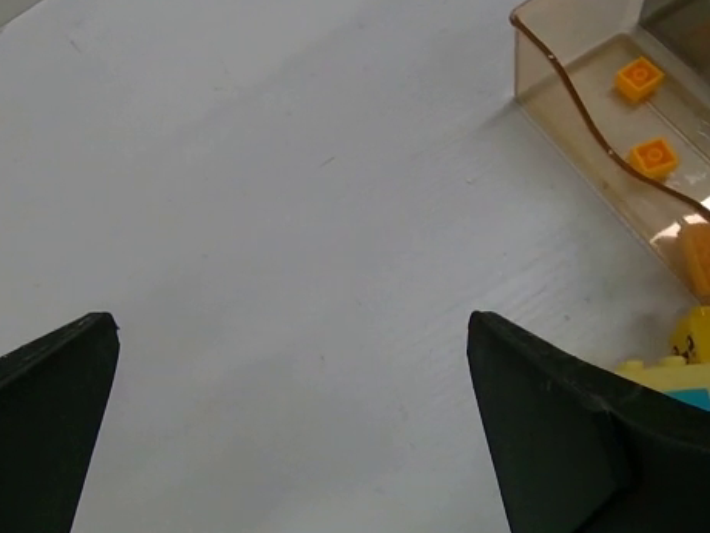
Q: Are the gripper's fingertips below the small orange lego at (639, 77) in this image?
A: Yes.
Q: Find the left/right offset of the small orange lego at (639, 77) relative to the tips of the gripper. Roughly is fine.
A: 0.18 m right.
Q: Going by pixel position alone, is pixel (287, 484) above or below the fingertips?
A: Below.
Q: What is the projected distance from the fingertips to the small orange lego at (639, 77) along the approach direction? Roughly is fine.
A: Approximately 0.19 m.
